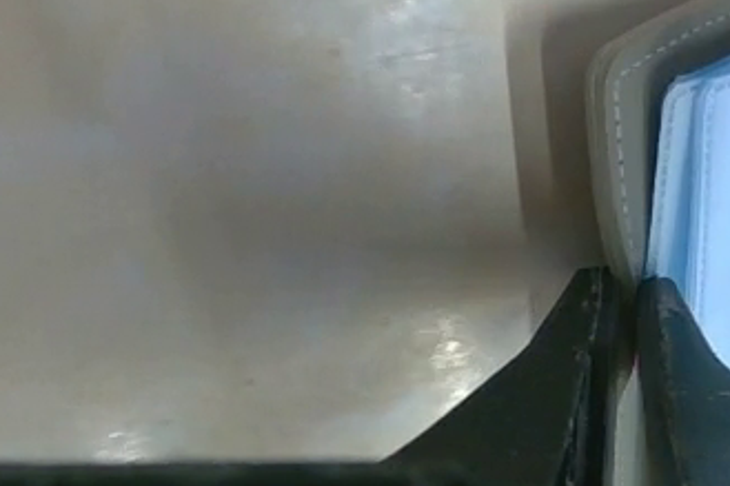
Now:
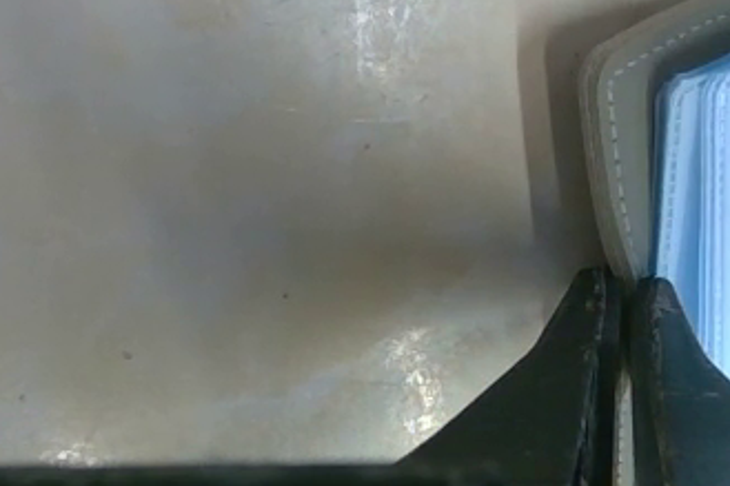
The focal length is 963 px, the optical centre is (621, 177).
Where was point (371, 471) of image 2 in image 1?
on the gripper
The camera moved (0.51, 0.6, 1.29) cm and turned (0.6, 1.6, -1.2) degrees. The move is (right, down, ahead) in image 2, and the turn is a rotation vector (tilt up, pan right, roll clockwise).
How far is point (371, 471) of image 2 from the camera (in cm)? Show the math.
Same point in image 1: it moves with the camera, so can't triangulate
Estimated depth ≈ 3.4 cm
